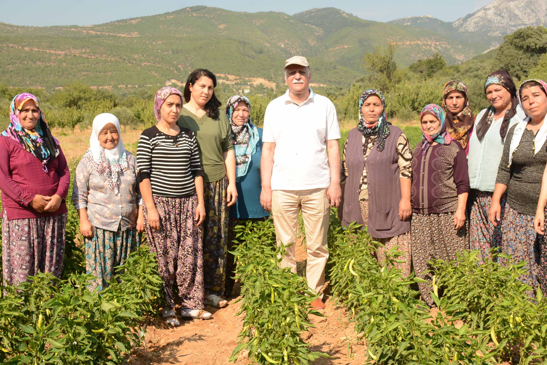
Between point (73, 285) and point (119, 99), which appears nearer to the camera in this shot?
point (73, 285)

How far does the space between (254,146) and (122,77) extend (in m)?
80.6

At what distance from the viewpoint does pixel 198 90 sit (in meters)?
3.81

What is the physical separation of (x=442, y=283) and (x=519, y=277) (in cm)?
70

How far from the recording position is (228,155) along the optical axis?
397 cm

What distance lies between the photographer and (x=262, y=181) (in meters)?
3.79

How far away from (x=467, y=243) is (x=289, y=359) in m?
2.13

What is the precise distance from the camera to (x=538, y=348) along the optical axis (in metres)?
2.25

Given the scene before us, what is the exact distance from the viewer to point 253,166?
4.17 metres

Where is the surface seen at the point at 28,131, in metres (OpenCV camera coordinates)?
(-1.81, -0.38, 3.39)

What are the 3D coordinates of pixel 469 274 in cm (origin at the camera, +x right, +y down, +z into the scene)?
(124, 59, 285)

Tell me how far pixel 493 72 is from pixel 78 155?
13.3 m

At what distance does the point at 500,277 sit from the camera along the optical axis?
2.70 meters

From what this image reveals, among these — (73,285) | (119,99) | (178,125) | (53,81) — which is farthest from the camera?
(53,81)

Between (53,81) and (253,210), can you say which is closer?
(253,210)

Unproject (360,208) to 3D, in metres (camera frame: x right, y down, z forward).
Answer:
(0.73, 0.22, 3.82)

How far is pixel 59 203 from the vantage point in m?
3.41

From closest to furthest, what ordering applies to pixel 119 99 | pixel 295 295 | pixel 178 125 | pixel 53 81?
pixel 295 295 < pixel 178 125 < pixel 119 99 < pixel 53 81

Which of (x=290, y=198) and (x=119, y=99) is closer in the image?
(x=290, y=198)

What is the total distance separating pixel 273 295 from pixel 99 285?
1.76 meters

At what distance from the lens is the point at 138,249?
10.7 feet

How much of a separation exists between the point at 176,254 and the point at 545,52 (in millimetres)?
42012

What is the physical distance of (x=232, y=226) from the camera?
417cm
